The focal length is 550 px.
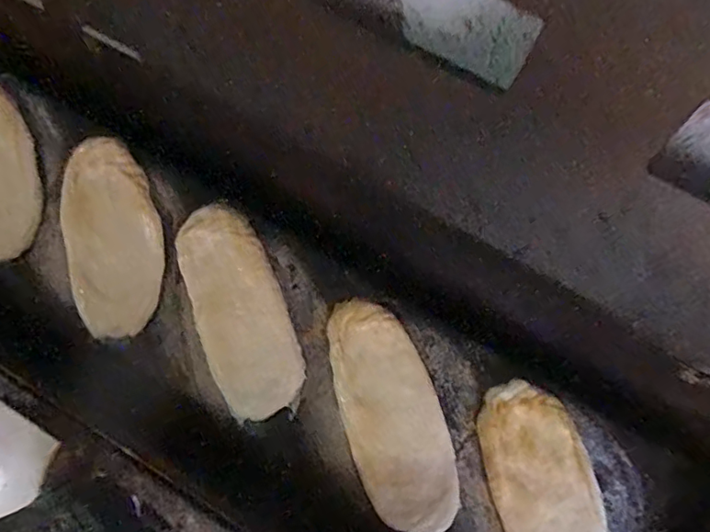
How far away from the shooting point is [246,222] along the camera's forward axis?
1.681ft

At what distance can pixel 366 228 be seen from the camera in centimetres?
49.3

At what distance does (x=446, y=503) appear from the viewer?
0.45m

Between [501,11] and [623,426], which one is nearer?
[501,11]

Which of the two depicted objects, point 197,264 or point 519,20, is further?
point 197,264

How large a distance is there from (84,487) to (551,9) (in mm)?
676

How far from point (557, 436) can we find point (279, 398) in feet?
0.77

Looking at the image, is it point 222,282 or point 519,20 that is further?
point 222,282

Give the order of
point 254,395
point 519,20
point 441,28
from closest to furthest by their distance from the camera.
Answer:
point 519,20, point 441,28, point 254,395

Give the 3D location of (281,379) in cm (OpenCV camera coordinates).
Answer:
(-6.4, 9.8, 47.3)

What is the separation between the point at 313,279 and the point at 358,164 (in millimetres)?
112

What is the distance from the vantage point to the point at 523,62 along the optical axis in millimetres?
395

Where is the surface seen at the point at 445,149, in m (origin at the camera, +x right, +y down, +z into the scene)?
(0.073, -0.096, 0.455)

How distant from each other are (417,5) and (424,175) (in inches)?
5.10

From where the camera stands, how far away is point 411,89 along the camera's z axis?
1.512 feet

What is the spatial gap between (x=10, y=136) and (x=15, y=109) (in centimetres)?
2.7

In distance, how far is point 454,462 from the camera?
460 millimetres

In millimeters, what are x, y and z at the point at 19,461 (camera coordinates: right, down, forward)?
(-783, 456, 1245)

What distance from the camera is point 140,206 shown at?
0.51 m

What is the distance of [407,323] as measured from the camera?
19.43 inches

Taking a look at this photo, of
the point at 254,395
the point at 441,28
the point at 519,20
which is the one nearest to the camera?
the point at 519,20

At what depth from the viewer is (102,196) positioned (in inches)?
20.01

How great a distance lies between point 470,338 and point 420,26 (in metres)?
0.26
